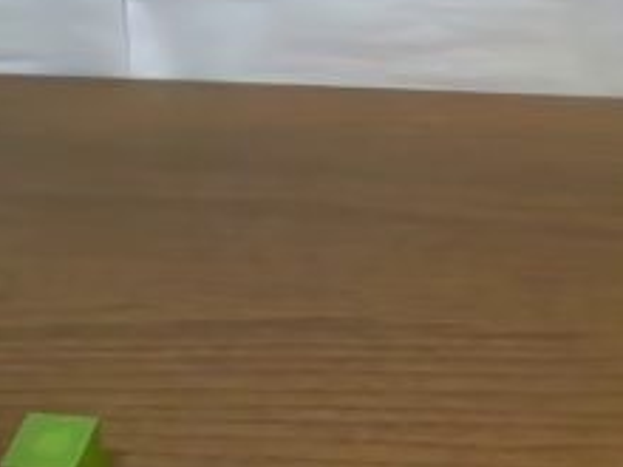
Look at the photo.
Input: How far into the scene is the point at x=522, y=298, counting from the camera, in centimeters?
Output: 42.9 cm
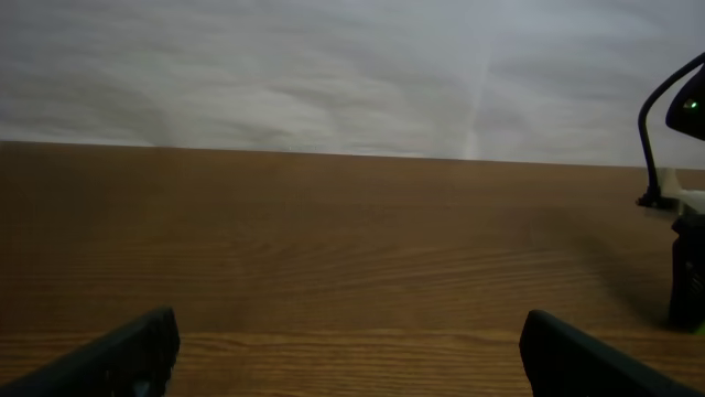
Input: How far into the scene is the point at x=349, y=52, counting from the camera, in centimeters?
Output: 56.8 cm
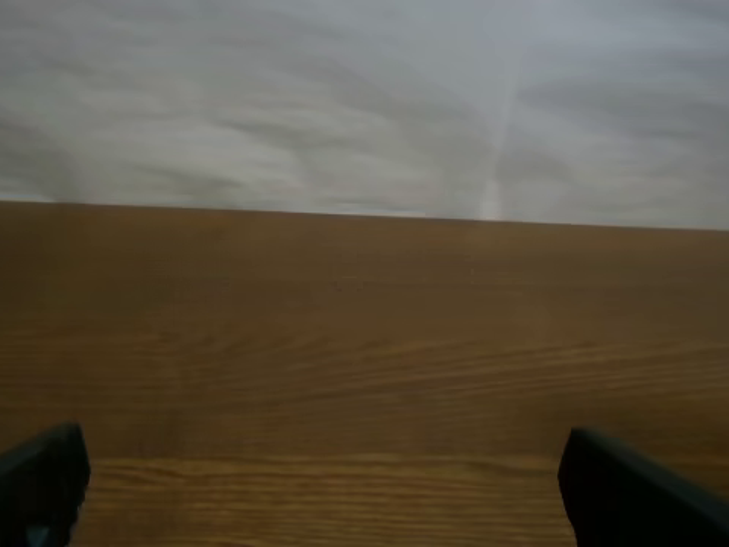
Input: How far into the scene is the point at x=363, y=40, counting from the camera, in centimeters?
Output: 55.6 cm
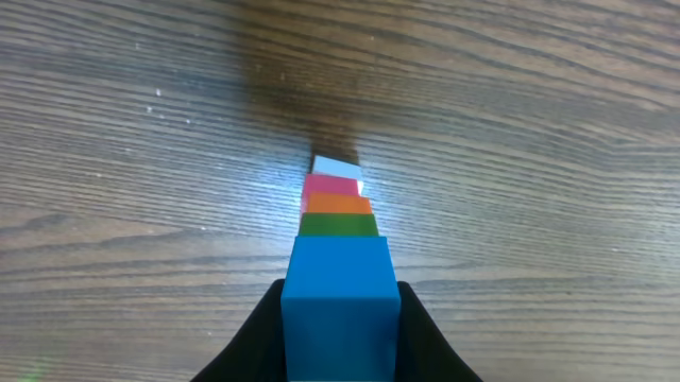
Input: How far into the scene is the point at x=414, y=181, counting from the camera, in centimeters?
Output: 20.2 cm
